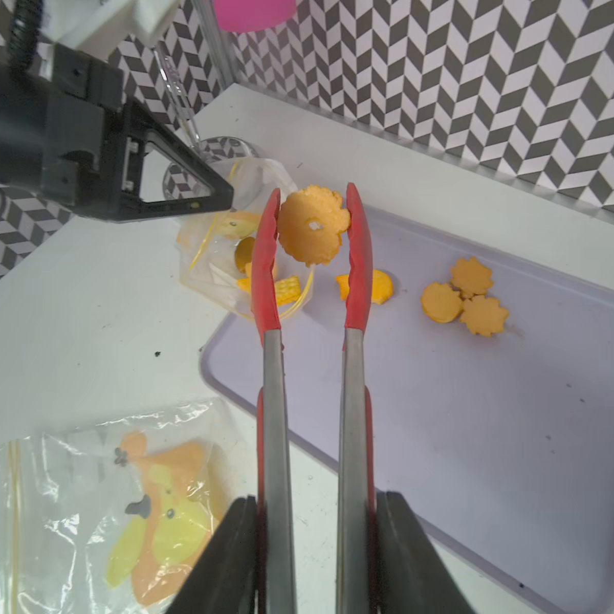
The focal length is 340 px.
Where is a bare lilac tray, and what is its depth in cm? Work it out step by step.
Position in the image: (511, 420)
Edge pixels: (462, 556), (520, 259)
Apparent size = sqrt((520 - 462)^2 + (556 - 259)^2) = 303 px
Real size ≈ 27.4 cm
Distance from the camera = focal length * real size / apparent size = 340 * 27.4 / 303 = 30.7 cm
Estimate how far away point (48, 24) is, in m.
0.175
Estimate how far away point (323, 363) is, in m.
0.344
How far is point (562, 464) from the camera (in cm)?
27.8
